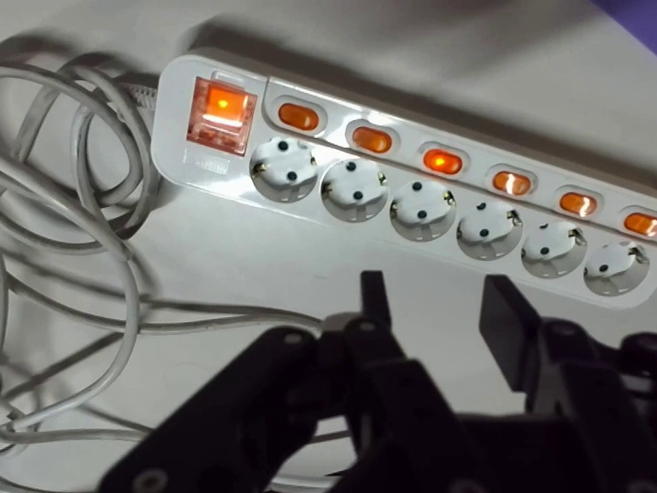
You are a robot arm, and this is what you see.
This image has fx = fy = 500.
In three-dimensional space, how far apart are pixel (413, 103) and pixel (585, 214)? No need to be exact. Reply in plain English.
It comes to 12cm.
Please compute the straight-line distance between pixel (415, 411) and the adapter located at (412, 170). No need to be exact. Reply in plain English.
It comes to 21cm.
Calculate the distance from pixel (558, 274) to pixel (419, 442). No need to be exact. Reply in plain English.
roughly 26cm
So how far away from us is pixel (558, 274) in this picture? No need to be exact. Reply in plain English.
Approximately 31cm.
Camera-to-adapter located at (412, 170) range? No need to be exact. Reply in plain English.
28cm.
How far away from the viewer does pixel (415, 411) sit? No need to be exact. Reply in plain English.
About 9cm from the camera.
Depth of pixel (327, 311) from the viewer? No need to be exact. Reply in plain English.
Around 37cm.
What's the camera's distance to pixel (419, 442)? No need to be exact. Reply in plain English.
About 8cm from the camera.
